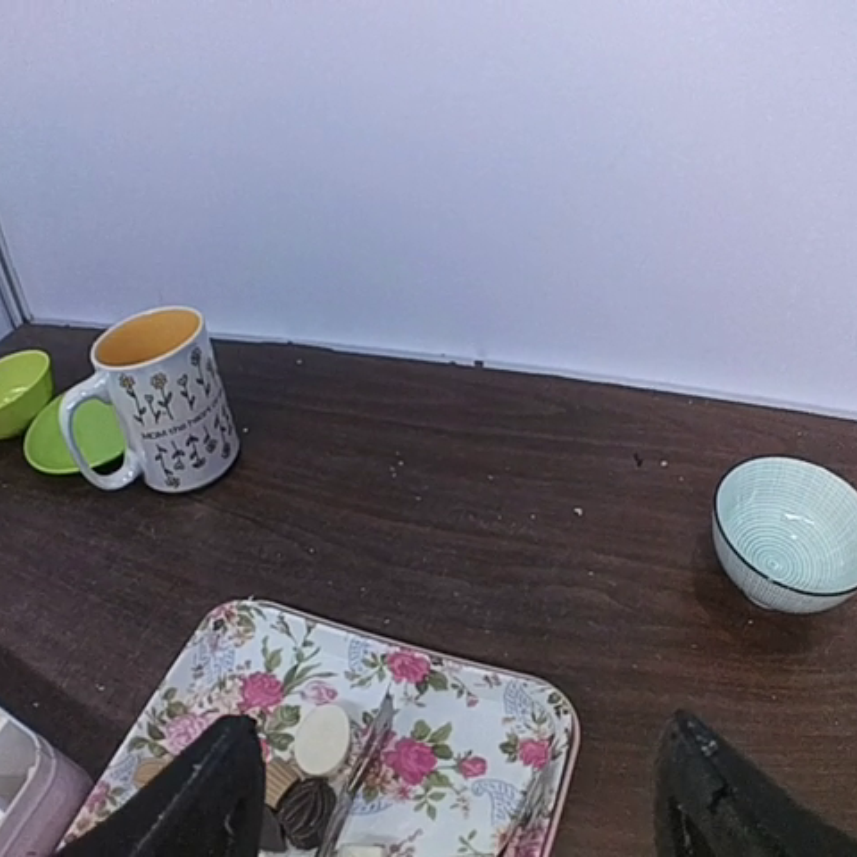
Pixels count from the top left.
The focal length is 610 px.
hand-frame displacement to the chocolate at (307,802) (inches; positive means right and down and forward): -2.6, +6.6, +3.3
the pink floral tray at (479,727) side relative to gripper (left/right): right
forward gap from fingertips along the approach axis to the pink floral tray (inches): 5.3
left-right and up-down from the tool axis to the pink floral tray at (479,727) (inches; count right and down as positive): +0.6, +6.6
